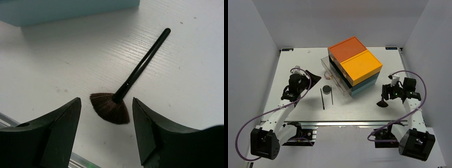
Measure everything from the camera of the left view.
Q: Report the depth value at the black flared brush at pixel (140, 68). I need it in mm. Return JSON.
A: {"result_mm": 234}
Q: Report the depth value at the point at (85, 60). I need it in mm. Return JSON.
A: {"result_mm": 251}
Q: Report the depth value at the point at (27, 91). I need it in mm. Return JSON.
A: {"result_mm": 272}
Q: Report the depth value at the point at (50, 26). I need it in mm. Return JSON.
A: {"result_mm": 255}
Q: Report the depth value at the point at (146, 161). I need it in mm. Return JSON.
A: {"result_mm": 90}
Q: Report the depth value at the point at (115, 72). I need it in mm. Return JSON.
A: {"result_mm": 245}
